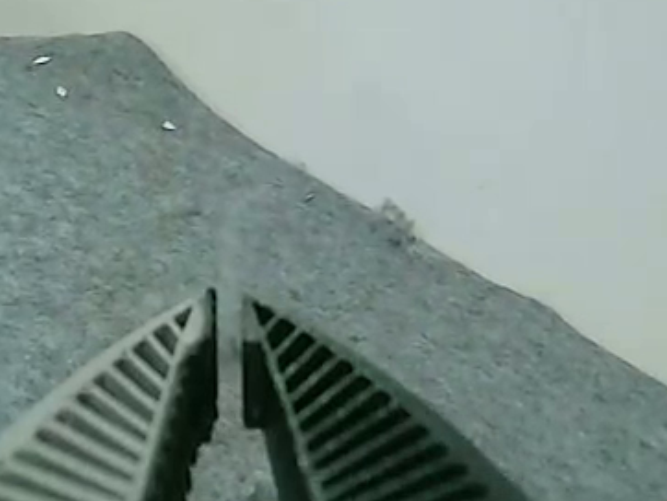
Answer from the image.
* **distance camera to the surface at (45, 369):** 27cm
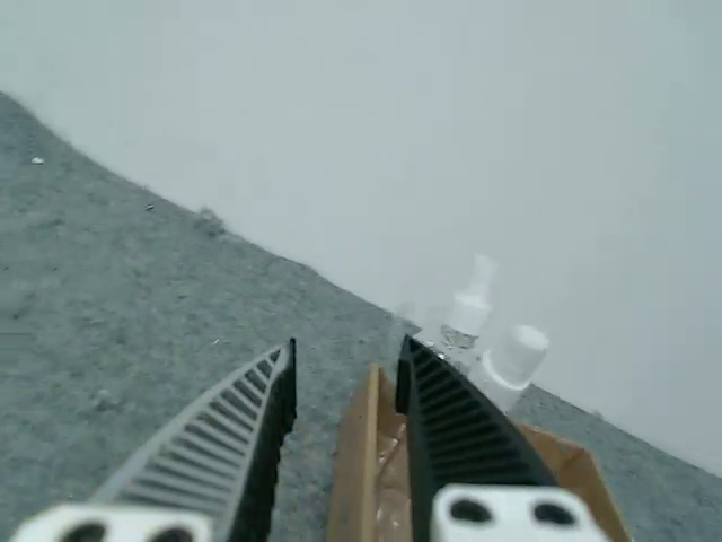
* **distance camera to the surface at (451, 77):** 44cm
